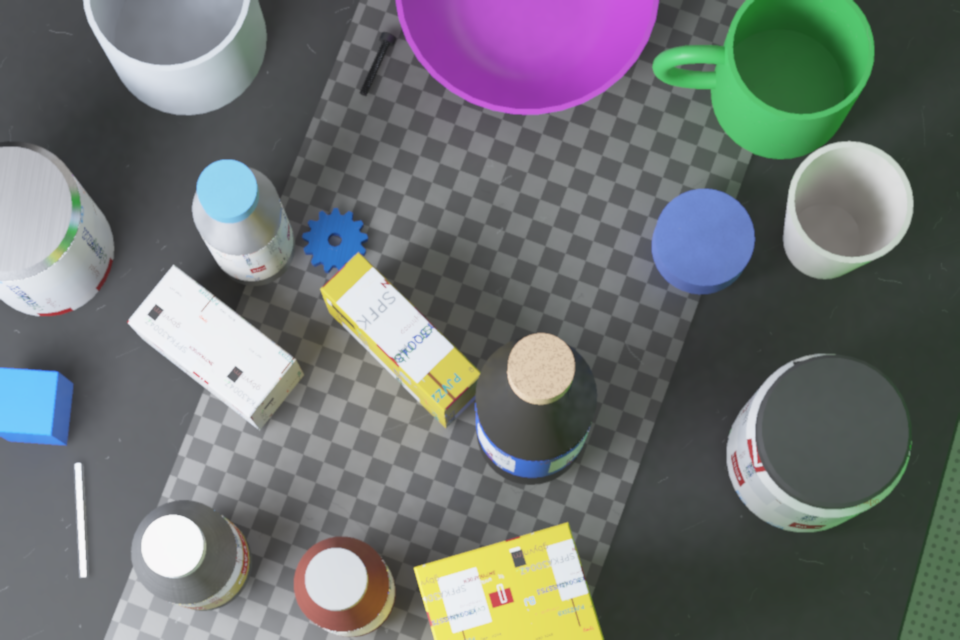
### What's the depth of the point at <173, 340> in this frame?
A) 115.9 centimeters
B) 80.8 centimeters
A)

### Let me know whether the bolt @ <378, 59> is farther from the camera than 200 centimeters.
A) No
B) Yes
A)

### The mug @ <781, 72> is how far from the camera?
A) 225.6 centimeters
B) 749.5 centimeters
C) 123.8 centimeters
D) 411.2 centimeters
C)

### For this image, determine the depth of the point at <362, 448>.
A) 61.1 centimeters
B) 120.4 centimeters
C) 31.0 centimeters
B)

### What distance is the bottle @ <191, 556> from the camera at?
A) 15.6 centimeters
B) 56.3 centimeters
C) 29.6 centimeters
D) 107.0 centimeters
D)

